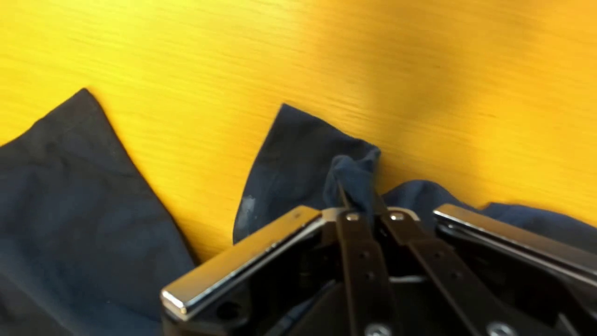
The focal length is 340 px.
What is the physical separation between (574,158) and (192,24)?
30.0 centimetres

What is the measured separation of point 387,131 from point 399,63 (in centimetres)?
5.0

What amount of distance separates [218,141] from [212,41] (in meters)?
0.07

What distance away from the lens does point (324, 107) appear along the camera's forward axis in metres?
0.26

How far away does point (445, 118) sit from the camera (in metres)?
0.25

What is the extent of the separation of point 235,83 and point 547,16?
0.23 metres

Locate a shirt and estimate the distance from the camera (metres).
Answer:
[79, 200], 0.267 metres

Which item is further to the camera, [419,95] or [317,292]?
[419,95]

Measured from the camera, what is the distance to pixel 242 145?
26.0cm

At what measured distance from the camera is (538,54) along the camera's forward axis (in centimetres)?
24.8

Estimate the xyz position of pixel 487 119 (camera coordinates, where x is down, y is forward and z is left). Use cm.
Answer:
(-3.7, 25.3, -13.9)

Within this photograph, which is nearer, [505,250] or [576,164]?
[505,250]

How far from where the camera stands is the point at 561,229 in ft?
0.81

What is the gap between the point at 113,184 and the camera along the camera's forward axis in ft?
0.87

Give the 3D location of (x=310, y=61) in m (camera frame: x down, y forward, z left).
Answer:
(-0.080, 0.254, -0.008)

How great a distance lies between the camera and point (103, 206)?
267 mm

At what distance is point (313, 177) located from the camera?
0.835ft

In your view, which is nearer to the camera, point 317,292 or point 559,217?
point 317,292
